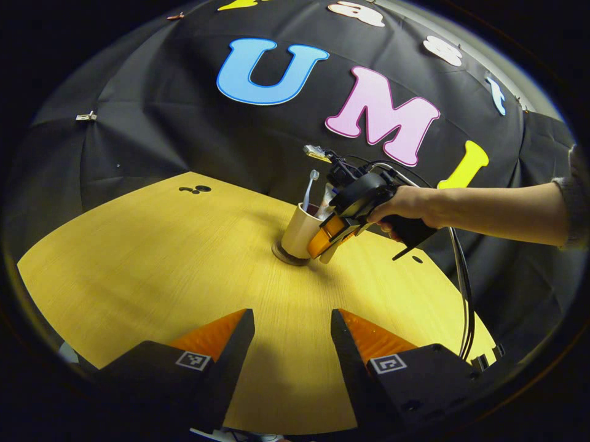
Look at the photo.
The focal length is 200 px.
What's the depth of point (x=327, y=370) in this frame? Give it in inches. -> The camera is 7.1 in from point (x=327, y=370).
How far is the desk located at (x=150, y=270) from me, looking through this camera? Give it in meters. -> I'd estimate 0.230 m.
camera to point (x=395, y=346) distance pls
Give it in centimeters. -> About 8.3 cm from the camera.
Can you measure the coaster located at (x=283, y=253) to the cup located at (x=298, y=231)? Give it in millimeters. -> It's about 73 mm.
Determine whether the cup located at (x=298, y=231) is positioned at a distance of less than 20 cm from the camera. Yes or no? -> No.
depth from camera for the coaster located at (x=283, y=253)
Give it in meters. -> The depth is 0.396 m.
